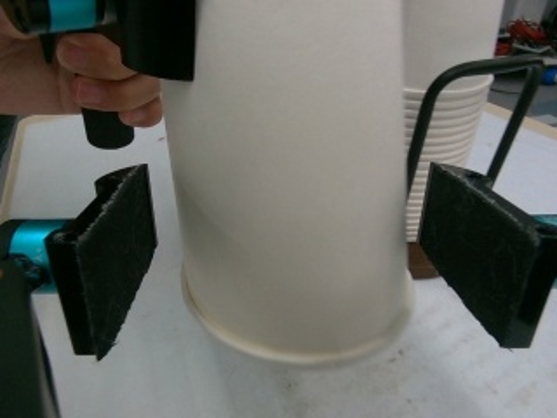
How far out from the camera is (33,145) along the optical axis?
399 millimetres

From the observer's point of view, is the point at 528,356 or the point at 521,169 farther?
the point at 521,169

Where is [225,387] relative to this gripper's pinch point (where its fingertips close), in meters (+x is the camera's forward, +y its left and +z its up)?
(0.071, 0.029, -0.081)

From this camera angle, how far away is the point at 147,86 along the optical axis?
174mm

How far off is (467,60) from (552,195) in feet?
0.615

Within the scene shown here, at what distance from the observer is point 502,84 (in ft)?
8.202

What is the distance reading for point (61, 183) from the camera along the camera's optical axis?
0.335m

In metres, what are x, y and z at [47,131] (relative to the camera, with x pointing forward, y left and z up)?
(0.429, 0.272, 0.091)

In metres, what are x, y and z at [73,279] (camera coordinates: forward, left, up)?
(0.069, 0.039, -0.013)

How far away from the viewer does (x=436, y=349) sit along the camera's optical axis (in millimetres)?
202

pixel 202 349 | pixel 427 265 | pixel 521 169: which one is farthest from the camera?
pixel 521 169

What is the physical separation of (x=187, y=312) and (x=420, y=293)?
0.140m

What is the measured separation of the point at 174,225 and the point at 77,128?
0.242 m

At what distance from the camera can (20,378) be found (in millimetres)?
47

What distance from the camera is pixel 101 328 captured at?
76mm

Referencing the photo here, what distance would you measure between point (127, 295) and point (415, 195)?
18.6 cm

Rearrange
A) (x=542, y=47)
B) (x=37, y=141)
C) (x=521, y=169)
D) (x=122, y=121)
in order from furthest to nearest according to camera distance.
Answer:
(x=542, y=47), (x=37, y=141), (x=521, y=169), (x=122, y=121)

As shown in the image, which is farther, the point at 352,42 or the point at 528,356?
the point at 528,356

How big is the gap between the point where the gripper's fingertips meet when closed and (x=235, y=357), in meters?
0.113

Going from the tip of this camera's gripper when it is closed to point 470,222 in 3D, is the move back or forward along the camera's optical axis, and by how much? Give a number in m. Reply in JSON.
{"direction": "back", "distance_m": 0.022}

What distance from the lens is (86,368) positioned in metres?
0.190

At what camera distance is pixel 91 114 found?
177 millimetres

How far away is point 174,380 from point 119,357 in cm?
3.5

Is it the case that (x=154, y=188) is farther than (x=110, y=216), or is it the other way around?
(x=154, y=188)

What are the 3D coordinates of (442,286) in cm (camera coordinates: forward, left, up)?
(23.6, -10.0, -4.7)

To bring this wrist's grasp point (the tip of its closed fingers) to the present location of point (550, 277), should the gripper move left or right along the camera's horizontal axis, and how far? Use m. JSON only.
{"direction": "right", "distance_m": 0.049}

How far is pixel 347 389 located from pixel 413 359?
39 mm
